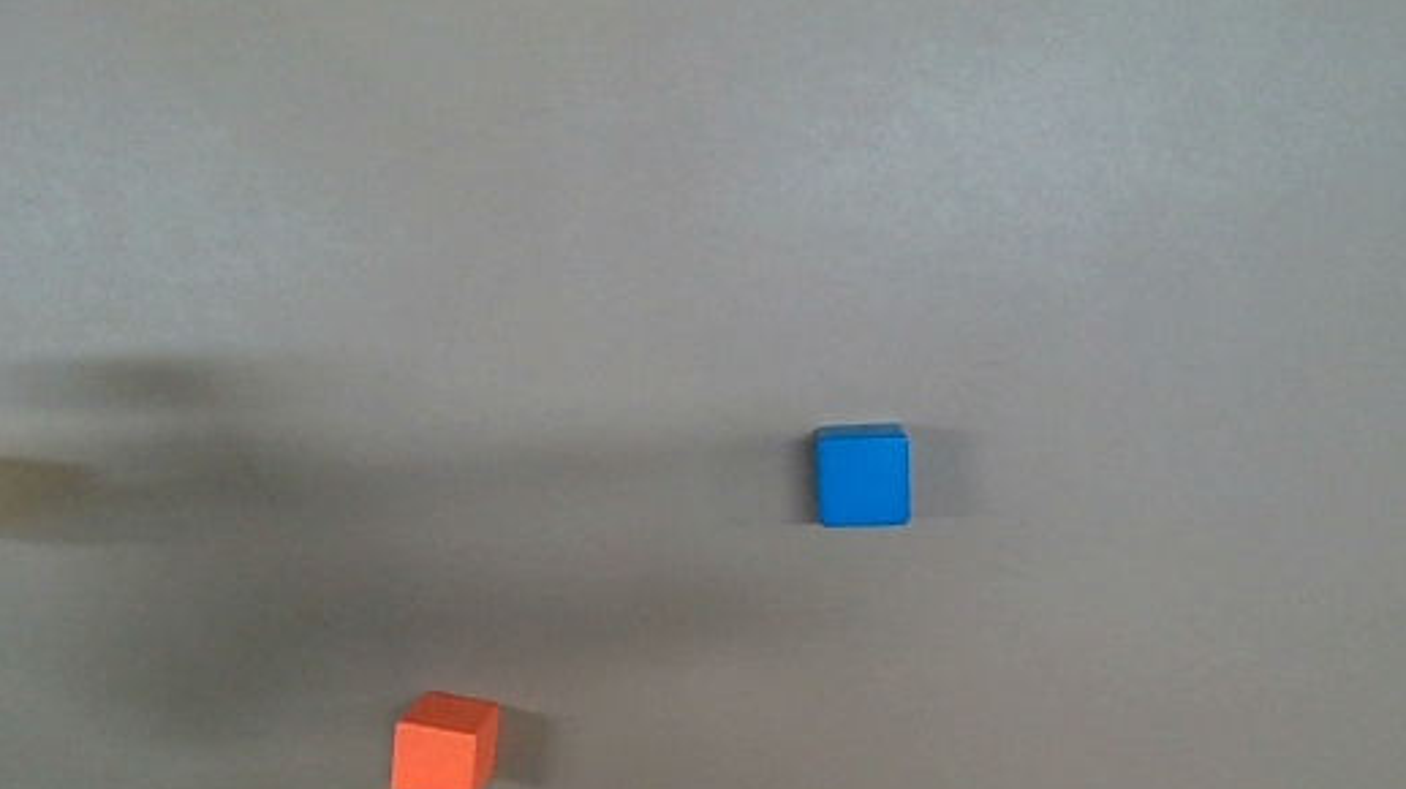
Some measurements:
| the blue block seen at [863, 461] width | 49 millimeters. |
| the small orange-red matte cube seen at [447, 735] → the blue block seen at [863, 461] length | 294 millimeters. |
